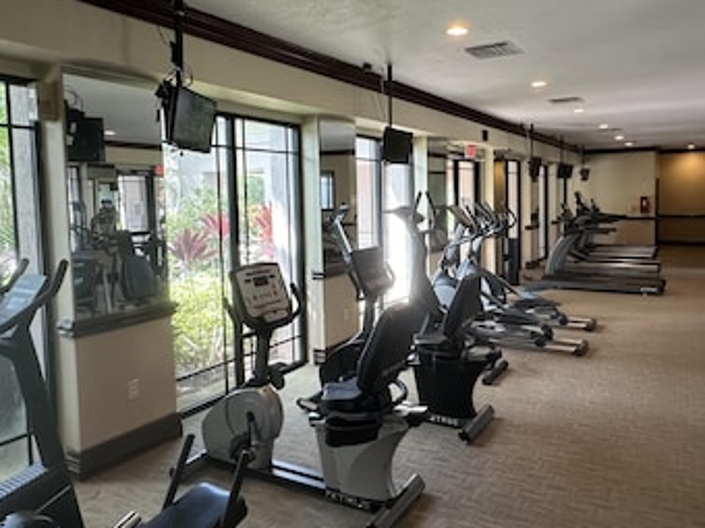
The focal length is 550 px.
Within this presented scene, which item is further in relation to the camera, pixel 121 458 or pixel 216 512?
pixel 121 458

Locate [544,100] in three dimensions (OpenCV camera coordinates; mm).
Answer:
(2511, -2127, 6767)

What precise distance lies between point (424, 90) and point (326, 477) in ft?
15.2

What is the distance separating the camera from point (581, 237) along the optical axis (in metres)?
9.72

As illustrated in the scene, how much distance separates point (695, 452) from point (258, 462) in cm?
264

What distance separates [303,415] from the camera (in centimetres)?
426

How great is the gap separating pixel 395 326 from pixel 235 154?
255 centimetres

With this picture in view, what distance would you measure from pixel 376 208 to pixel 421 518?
4271 millimetres

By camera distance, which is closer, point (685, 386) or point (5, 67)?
point (5, 67)

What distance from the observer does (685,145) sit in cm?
1349

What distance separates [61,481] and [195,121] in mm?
1994

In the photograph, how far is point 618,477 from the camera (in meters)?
3.07

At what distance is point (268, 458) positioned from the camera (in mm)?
3287

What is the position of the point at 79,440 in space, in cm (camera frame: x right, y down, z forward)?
(-154, 100, 347)

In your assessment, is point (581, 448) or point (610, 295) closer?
point (581, 448)

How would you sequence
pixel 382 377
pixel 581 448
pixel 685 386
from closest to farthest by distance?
pixel 382 377 → pixel 581 448 → pixel 685 386

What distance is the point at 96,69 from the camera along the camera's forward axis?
10.9ft

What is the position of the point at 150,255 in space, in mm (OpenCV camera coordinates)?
(-1277, -71, 3745)

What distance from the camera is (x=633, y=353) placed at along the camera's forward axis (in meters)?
5.36

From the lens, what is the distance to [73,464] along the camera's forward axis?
350cm

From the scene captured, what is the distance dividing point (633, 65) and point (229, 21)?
363 centimetres

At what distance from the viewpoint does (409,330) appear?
9.49 feet

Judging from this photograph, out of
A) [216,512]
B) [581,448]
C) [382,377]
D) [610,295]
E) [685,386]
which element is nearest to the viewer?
[216,512]
